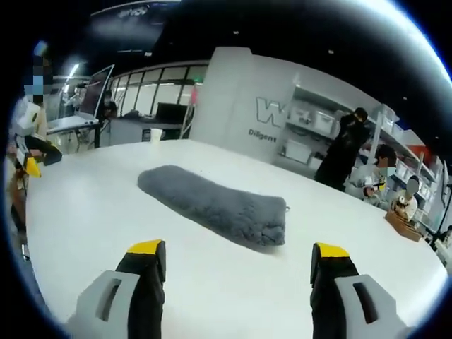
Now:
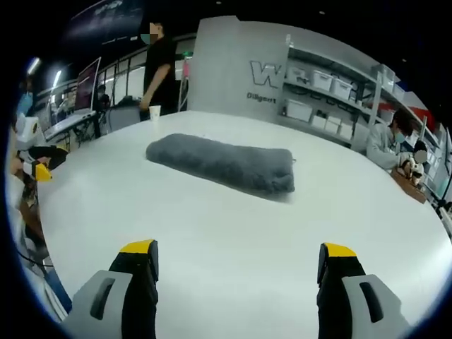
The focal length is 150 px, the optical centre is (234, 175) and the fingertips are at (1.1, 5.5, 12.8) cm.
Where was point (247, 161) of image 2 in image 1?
[238, 207]
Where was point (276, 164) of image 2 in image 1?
[267, 214]
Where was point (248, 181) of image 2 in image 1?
[238, 229]
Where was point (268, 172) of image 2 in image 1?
[258, 222]
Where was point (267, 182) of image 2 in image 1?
[256, 233]
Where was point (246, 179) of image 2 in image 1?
[235, 226]
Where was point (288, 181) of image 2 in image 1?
[277, 235]
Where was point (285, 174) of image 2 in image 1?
[276, 226]
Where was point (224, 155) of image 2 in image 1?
[216, 197]
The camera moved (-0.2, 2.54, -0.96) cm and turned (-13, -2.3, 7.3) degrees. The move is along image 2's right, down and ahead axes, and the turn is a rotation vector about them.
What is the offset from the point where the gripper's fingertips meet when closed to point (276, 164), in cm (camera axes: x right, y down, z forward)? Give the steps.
Match in image 1: (267, 214)
Lens distortion: too large to triangulate
Estimated depth ≈ 31.0 cm
Right of the camera ≈ 9.0 cm
Down from the camera ≈ -2.4 cm
From the fingertips = (right, down, depth) - fingertips = (9.0, -2.4, 31.0) - (1.1, 5.5, 12.8) = (7.9, -7.9, 18.2) cm
If I closed now, would that point be between the fingertips? no
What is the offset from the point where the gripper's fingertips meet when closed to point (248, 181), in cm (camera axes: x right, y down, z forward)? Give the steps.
Match in image 1: (238, 229)
Lens distortion: too large to triangulate
Estimated depth ≈ 28.4 cm
Right of the camera ≈ 2.8 cm
Down from the camera ≈ 1.0 cm
From the fingertips = (right, down, depth) - fingertips = (2.8, 1.0, 28.4) - (1.1, 5.5, 12.8) = (1.7, -4.5, 15.6) cm
If I closed now, would that point be between the fingertips? no
